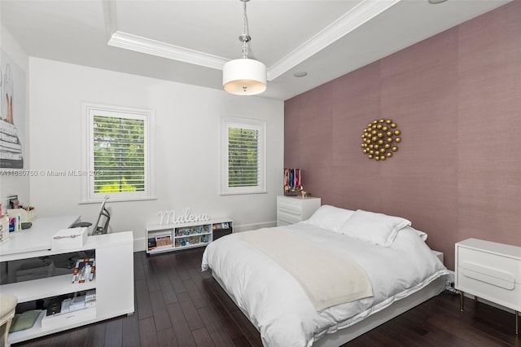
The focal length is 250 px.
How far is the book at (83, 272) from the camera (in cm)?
225.4
